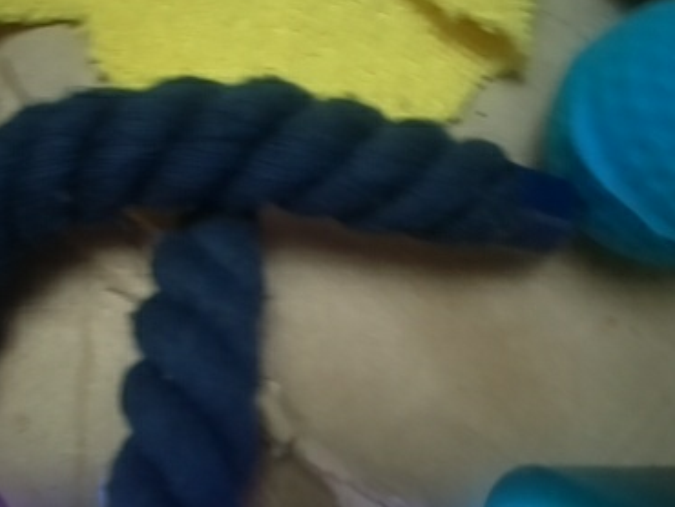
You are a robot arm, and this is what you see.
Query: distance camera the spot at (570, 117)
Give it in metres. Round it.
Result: 0.10
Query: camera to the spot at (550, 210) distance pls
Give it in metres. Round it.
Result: 0.10
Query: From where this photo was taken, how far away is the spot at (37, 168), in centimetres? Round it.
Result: 8
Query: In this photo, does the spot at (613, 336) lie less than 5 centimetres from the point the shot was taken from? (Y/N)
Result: N
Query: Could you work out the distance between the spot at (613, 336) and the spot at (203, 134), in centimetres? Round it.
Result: 8
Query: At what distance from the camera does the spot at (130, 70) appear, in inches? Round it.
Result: 4
